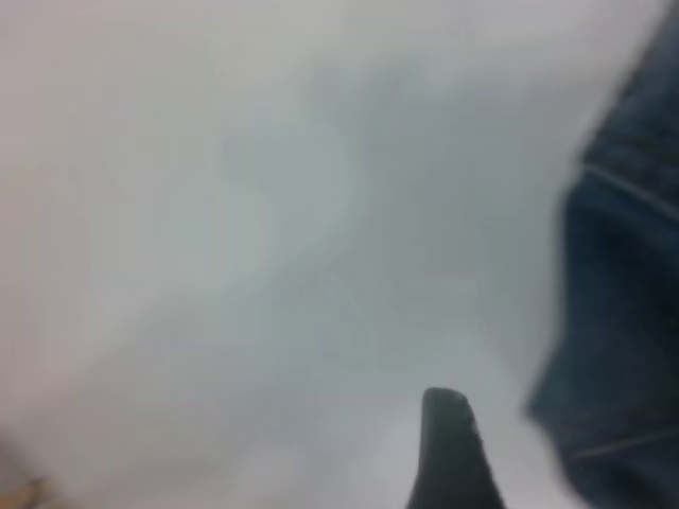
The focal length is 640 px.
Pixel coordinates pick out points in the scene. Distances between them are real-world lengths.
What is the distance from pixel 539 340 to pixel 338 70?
12.4 cm

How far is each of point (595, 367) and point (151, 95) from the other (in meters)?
0.215

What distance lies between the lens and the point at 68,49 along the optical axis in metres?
0.311

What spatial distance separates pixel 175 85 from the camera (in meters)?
0.284

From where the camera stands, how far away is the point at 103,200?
30.9cm

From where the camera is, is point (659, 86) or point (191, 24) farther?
point (191, 24)

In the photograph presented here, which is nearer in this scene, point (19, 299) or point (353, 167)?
point (353, 167)

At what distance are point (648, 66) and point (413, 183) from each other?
84 millimetres

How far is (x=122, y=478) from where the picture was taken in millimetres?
318

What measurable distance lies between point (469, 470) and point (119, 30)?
27.0 cm

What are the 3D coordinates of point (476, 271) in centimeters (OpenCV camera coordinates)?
(5.1, 0.4, 23.1)

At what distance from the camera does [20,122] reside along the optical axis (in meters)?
0.331

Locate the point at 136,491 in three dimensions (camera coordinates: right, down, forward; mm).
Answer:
(-95, 112, 315)

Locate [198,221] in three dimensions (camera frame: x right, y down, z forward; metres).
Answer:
(-0.059, -0.017, 0.285)

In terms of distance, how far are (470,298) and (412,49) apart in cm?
9.3

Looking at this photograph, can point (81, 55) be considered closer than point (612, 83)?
No

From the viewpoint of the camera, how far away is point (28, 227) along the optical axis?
335mm

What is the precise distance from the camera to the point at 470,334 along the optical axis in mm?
235

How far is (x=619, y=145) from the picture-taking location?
0.676 feet

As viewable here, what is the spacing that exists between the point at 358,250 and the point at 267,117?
0.220 ft

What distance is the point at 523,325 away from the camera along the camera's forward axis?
22.6cm
